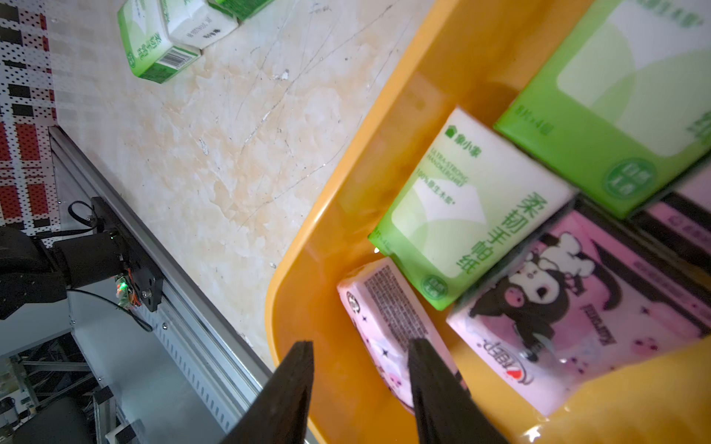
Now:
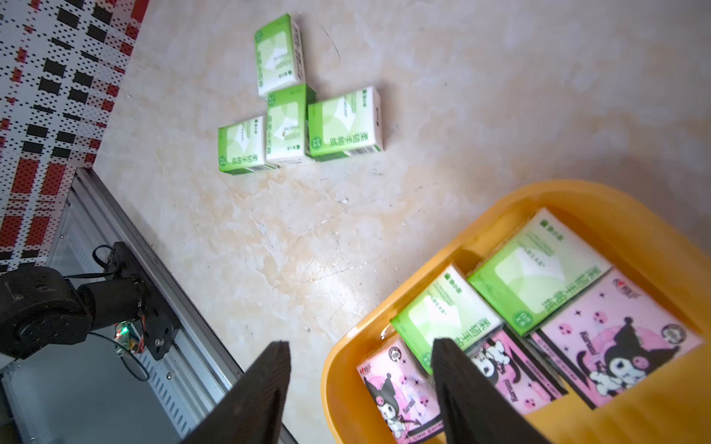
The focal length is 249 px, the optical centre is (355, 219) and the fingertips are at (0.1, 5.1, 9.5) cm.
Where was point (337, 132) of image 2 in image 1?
out of view
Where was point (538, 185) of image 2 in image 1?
out of view
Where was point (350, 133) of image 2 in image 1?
out of view
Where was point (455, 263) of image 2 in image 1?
[465, 106]
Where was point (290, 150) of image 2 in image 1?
[187, 3]
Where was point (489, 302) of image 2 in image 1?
[542, 159]
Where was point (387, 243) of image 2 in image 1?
[349, 124]
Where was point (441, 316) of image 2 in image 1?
[447, 209]
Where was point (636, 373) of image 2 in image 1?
out of view
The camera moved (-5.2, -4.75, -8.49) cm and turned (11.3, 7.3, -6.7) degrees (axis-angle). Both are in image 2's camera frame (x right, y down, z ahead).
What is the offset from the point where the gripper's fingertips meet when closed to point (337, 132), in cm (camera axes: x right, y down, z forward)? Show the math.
In image 1: out of view, so can't triangulate
Depth ~ 24.3 cm
Right of the camera ~ -1.8 cm
Down from the camera ~ -8.0 cm
Offset = (right, down, depth) - fingertips = (-1.8, -8.0, 24.3) - (0.1, 5.1, 9.5) = (-1.9, -13.1, 14.8) cm
Is that point where the fingertips would close? no
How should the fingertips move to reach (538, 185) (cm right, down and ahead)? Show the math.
In image 1: out of view, so can't triangulate
Depth ~ 14.6 cm
Right of the camera ~ 10.8 cm
Down from the camera ~ -1.8 cm
Offset = (right, down, depth) - fingertips = (10.8, -1.8, 14.6) - (0.1, 5.1, 9.5) = (10.7, -6.9, 5.1) cm
Is that point where the fingertips would close? no
